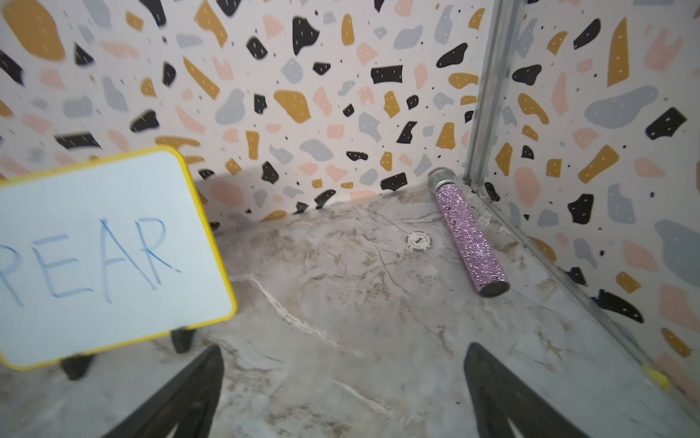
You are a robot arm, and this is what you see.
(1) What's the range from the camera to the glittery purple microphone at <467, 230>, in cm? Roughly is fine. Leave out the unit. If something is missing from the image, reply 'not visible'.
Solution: 34
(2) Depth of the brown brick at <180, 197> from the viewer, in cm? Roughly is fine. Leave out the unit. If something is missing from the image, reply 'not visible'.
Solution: not visible
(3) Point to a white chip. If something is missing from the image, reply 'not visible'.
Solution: <418, 241>
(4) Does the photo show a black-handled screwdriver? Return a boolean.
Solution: False
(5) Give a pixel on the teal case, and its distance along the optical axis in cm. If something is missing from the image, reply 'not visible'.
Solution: not visible
